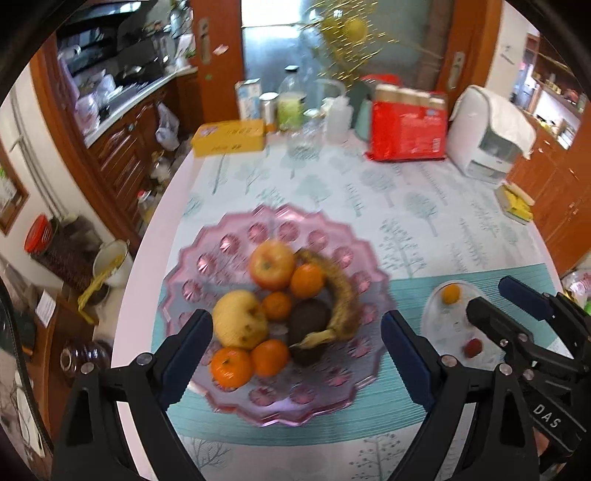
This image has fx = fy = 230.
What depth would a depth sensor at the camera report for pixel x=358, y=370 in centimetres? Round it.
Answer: Maybe 21 centimeters.
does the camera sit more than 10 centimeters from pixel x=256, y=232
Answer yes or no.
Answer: Yes.
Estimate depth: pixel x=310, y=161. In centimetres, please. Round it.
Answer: Approximately 50 centimeters.
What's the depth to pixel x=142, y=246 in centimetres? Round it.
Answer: The camera is 35 centimeters from pixel x=142, y=246.
